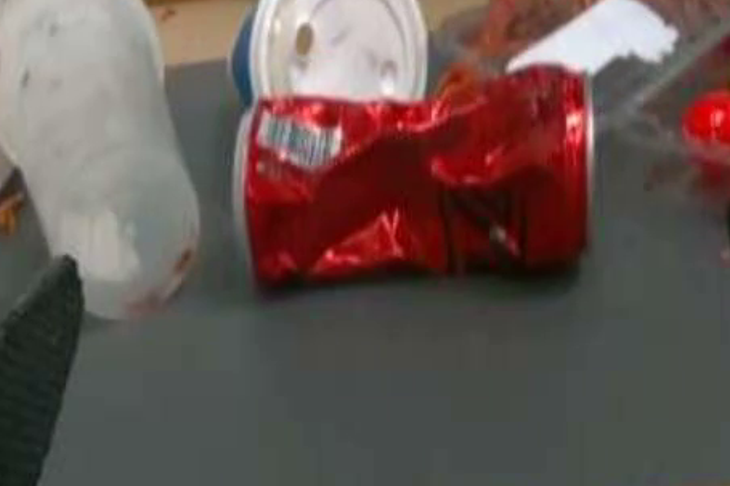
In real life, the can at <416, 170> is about 4.9 inches long.
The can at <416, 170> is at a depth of 11.7 inches.
